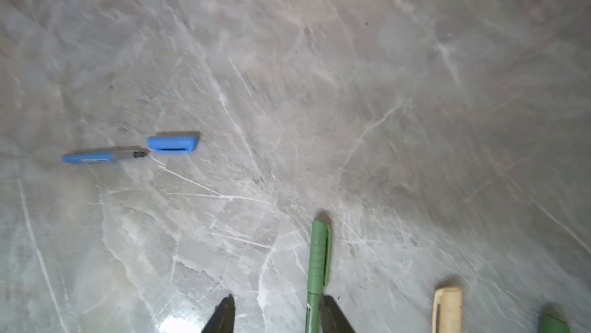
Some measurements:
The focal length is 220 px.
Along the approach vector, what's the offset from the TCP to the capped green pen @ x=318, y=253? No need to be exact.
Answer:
That'd be 8 cm.
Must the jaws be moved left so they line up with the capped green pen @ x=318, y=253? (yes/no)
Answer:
no
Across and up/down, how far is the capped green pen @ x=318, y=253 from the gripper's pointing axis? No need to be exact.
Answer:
Move the gripper 4 cm to the right and 5 cm down.
